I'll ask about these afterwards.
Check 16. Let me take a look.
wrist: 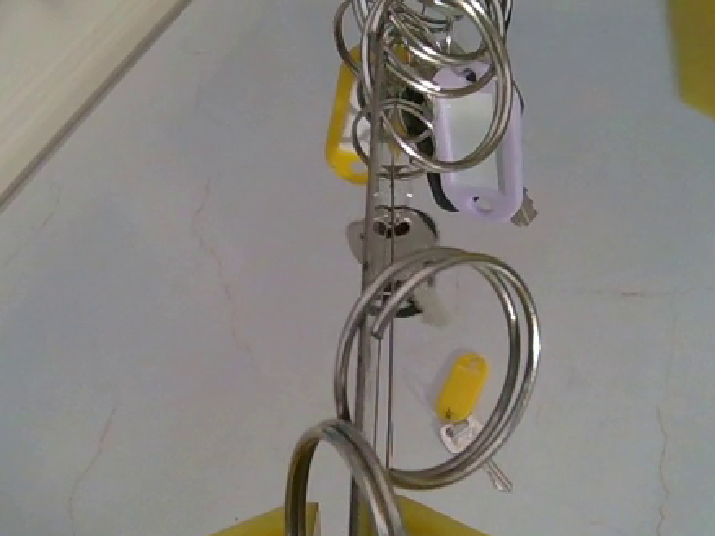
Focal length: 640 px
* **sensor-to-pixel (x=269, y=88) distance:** 0.645 m.
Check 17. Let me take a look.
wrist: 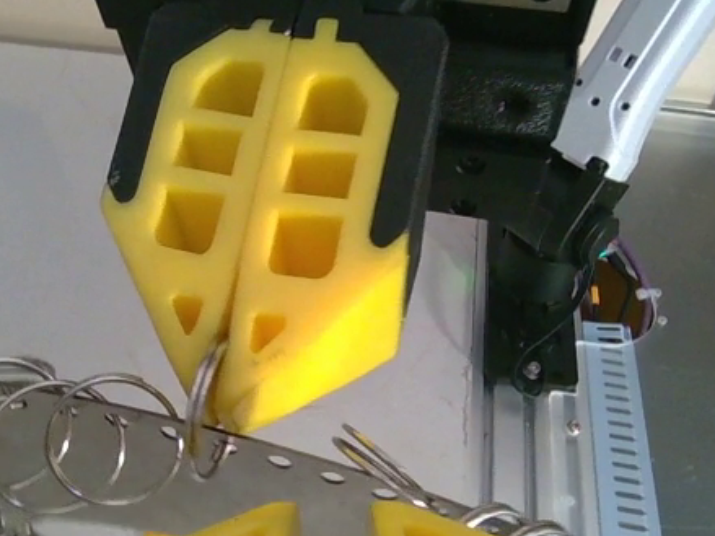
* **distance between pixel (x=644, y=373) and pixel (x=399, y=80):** 0.469 m.
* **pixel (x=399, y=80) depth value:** 0.104 m.
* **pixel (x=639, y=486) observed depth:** 0.443 m.
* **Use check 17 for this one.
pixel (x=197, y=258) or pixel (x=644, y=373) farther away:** Pixel (x=644, y=373).
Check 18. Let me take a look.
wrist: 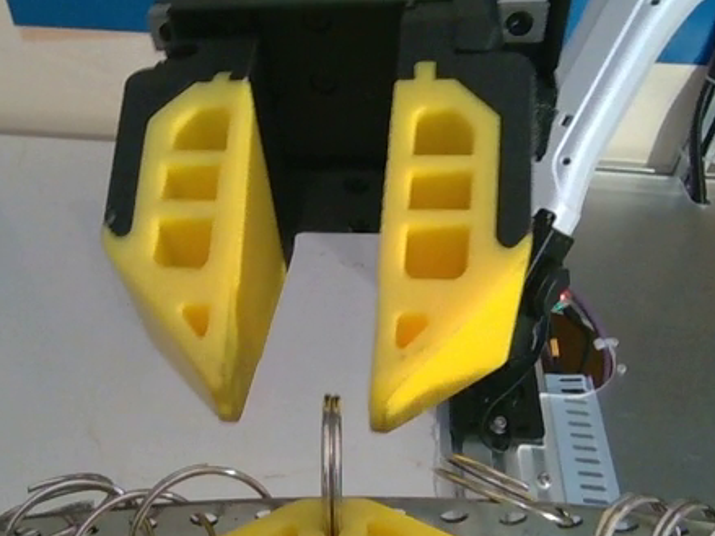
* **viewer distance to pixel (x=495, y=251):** 0.109 m.
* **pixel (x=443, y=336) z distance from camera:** 0.104 m.
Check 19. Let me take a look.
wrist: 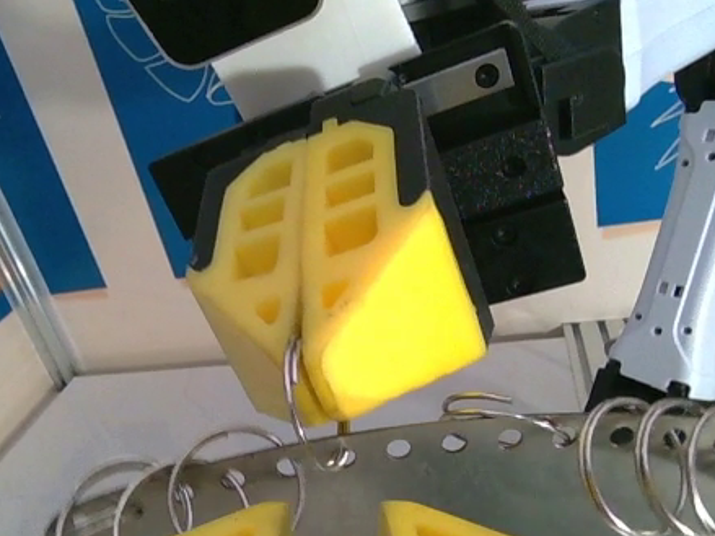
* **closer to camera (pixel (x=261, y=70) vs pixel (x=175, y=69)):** Pixel (x=261, y=70).
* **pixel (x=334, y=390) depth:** 0.099 m.
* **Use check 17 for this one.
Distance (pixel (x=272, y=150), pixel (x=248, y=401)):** 0.039 m.
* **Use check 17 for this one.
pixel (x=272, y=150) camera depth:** 0.102 m.
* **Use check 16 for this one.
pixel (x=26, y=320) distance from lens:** 0.537 m.
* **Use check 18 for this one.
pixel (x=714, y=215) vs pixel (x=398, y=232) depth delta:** 0.602 m.
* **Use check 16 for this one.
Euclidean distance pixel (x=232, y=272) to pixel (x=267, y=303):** 0.049 m.
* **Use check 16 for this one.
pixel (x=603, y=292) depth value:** 0.416 m.
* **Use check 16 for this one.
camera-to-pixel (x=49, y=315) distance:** 0.533 m.
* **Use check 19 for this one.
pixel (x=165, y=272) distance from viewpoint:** 0.868 m.
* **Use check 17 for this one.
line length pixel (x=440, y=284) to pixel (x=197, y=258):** 0.465 m.
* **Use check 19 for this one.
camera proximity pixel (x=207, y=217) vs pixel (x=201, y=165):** Pixel (x=207, y=217).
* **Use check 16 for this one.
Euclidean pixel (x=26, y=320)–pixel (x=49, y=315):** 0.023 m.
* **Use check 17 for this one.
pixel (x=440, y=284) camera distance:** 0.554 m.
